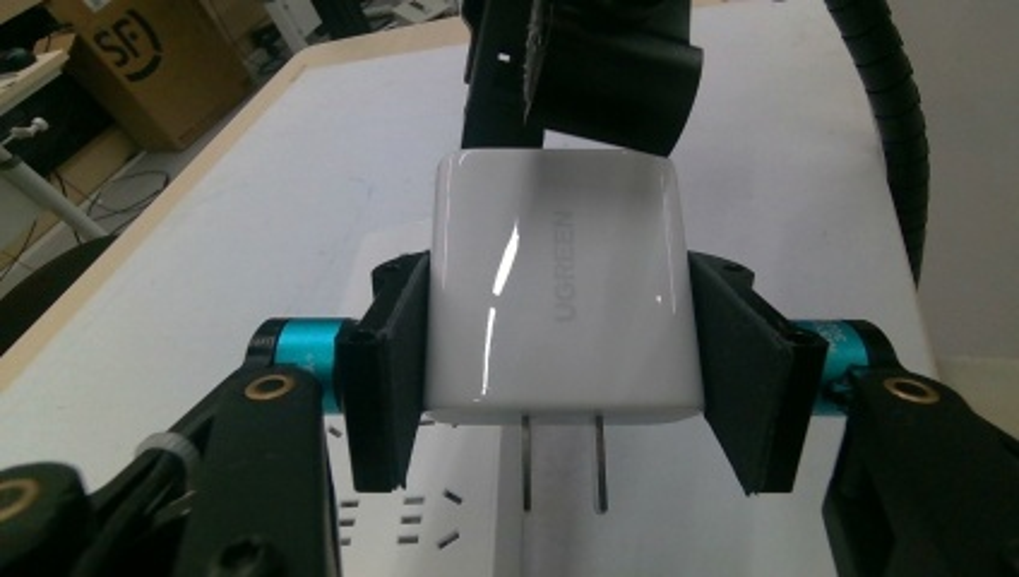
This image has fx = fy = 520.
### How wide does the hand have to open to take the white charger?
4.3 cm

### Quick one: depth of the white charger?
8.2 cm

